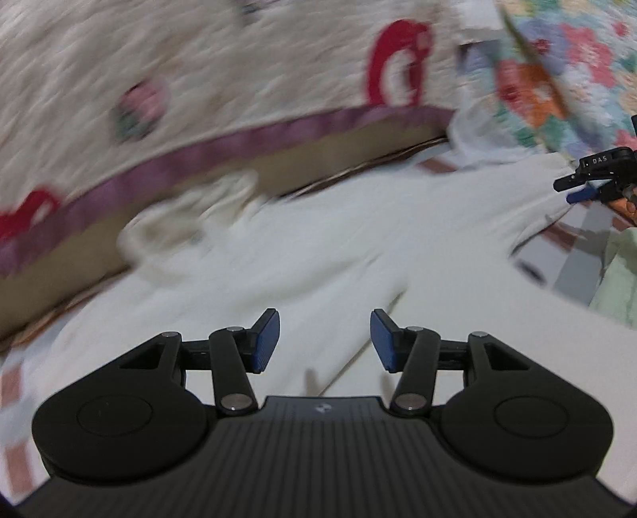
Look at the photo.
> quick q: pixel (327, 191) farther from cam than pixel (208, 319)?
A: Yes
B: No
A
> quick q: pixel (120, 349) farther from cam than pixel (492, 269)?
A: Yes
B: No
B
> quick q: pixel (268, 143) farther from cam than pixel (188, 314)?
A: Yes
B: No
A
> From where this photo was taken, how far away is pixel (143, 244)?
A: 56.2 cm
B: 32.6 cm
B
